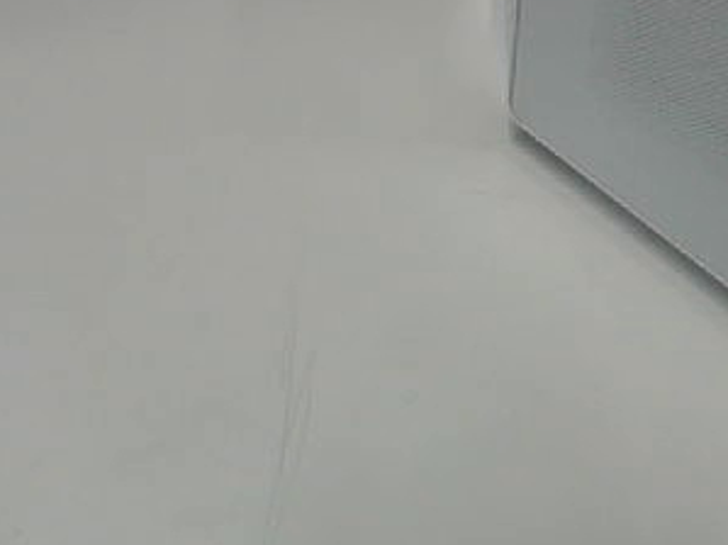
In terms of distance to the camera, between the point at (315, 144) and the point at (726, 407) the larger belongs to the point at (315, 144).
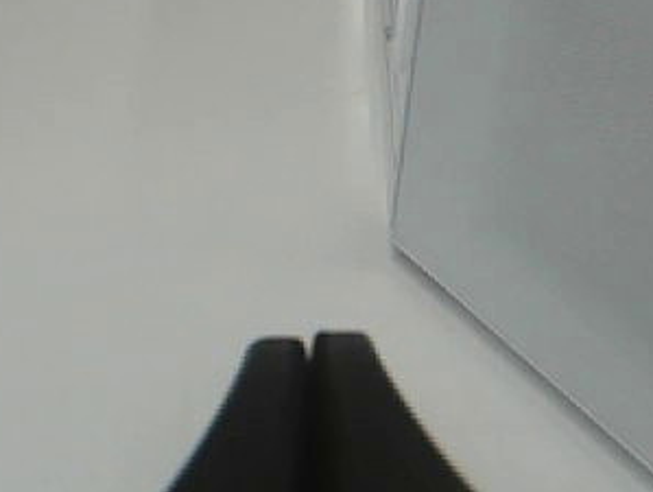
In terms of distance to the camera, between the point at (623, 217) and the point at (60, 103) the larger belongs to the point at (60, 103).
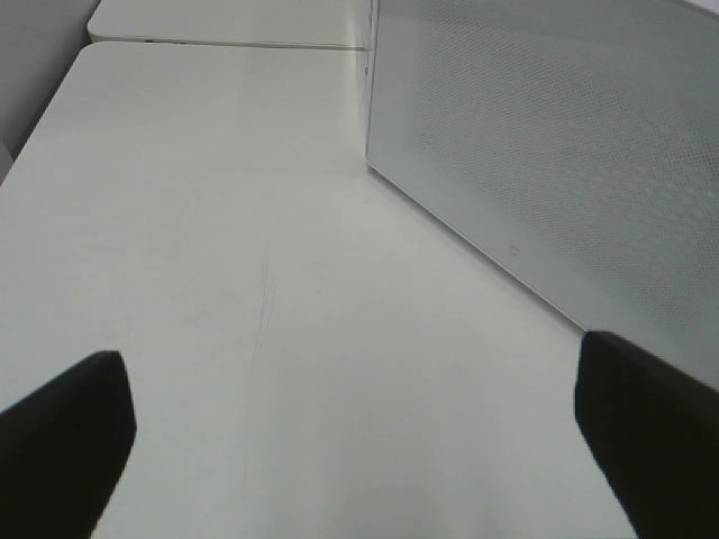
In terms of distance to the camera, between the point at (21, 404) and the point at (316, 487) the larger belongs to the point at (316, 487).
